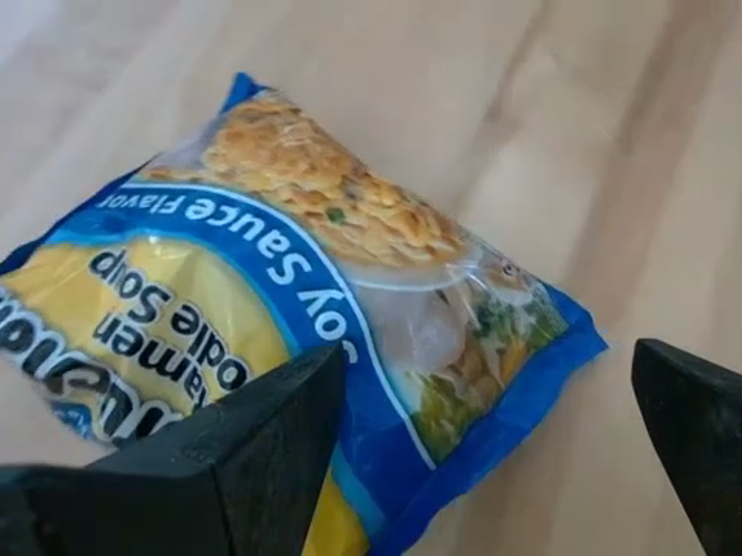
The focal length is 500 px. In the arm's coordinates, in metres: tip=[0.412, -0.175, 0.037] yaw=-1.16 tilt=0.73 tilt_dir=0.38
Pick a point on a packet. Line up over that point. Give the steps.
Packet: pixel (280, 309)
Where the gripper would land: (486, 381)
Gap right in the picture ≈ -0.046 m
Gap up in the picture ≈ 0.012 m
Picture right, in the arm's axes = (cos(yaw), sin(yaw)) = (cos(-1.16), sin(-1.16)) = (0.399, -0.917)
Picture up, in the arm's axes = (-sin(yaw), cos(yaw)) = (0.917, 0.399)
Move = gap right · picture right + gap up · picture up = -0.046 · (0.399, -0.917) + 0.012 · (0.917, 0.399) = (-0.007, 0.047) m
New position = tip + move = (0.412, -0.175) + (-0.007, 0.047) = (0.405, -0.128) m
Distance to move = √((-0.007)² + 0.047²) = 0.048 m
Already lined up (within 0.02 m)? 0.048 ≥ 0.02, so no
